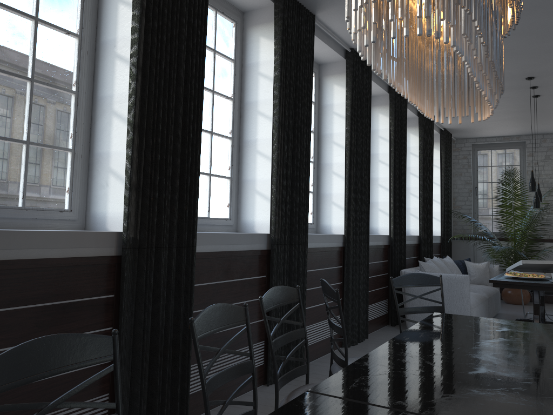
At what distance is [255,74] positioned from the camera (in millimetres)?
4208

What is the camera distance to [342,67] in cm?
549

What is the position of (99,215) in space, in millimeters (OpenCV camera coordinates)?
(-1041, 162, 2807)

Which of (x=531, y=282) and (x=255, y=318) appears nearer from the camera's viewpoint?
(x=255, y=318)

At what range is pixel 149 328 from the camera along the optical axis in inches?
107

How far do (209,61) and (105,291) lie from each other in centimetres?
213

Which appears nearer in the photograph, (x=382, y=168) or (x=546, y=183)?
(x=382, y=168)

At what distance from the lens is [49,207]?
2.69 meters

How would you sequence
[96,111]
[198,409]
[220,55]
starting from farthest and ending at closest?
[220,55]
[198,409]
[96,111]

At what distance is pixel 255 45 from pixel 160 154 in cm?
182

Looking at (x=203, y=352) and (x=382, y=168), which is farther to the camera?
(x=382, y=168)

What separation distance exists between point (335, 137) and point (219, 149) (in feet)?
6.11

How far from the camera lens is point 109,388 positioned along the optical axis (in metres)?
2.58

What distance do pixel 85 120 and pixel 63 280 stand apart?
1.02 meters

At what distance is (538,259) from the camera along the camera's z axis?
9.02 m

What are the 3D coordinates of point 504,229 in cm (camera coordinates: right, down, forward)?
(430, 79, 904)

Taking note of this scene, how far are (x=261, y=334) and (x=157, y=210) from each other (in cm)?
157

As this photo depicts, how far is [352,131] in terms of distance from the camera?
5.39 metres

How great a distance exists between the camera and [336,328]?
2.74 m

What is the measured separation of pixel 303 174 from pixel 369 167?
5.63 ft

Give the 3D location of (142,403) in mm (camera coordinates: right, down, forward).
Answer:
(-747, 1200, 2664)

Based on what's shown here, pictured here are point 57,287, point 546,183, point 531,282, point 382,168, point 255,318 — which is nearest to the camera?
point 57,287

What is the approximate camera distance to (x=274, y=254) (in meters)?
3.90
